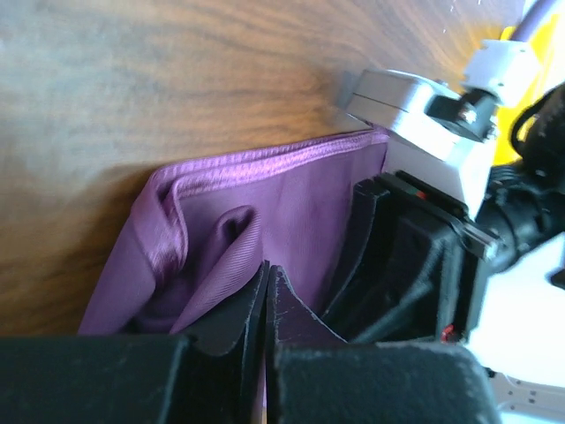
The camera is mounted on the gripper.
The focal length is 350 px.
If you measured from the camera, would the point at (410,113) or the point at (86,22) be closer? Return JSON. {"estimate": "point at (86,22)"}
Which of the point at (169,29) or the point at (527,227) is the shorter distance from the camera? Return JSON. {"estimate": "point at (169,29)"}
Would the point at (359,223) be farther from the viewpoint than the point at (448,36)? Return JSON. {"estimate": false}
Find the depth of the point at (61,268). Answer in mm. Return JSON. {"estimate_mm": 88}
